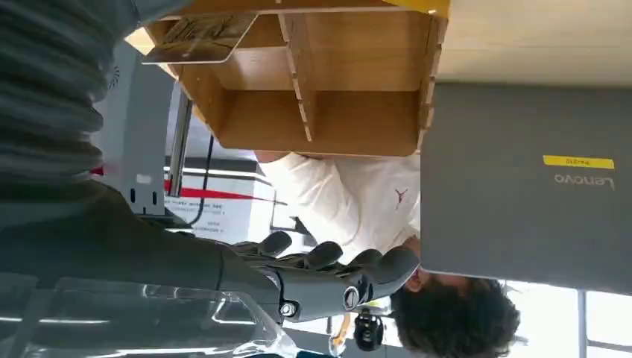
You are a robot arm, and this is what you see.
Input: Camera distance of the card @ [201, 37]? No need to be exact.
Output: about 19 cm
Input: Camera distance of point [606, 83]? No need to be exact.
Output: about 40 cm
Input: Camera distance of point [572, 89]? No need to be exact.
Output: about 41 cm
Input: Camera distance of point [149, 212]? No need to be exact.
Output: about 111 cm
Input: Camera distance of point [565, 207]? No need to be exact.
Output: about 36 cm
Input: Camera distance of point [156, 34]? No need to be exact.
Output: about 22 cm
